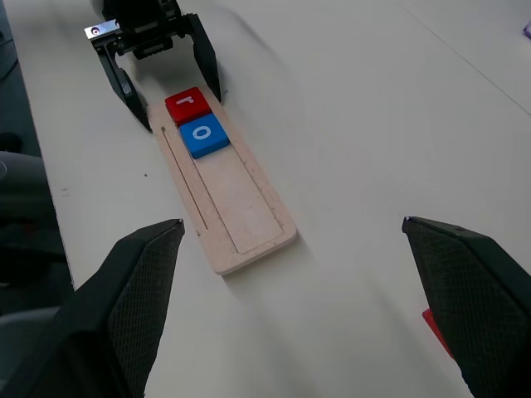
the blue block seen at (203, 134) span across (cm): 3.2
